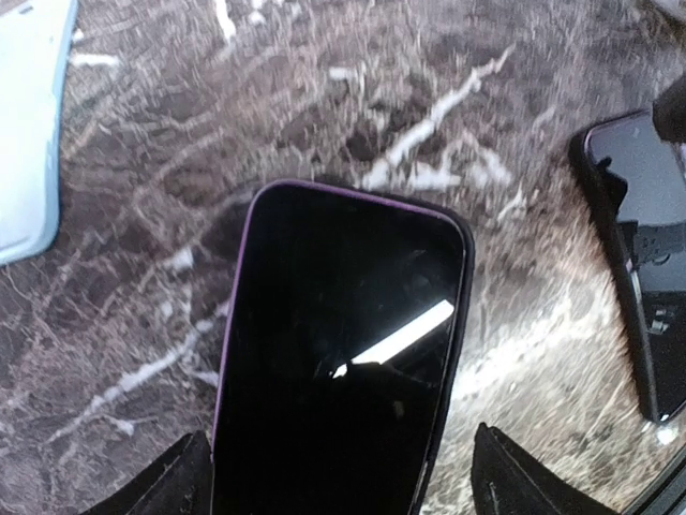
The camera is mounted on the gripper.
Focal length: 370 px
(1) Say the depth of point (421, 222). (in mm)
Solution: About 115 millimetres.
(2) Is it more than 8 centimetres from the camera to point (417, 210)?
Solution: Yes.
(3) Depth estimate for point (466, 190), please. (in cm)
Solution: About 13.3 centimetres.
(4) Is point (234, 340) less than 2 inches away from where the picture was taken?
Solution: No.
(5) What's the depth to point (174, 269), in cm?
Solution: About 12.5 centimetres.
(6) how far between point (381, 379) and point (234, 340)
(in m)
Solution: About 0.047 metres.
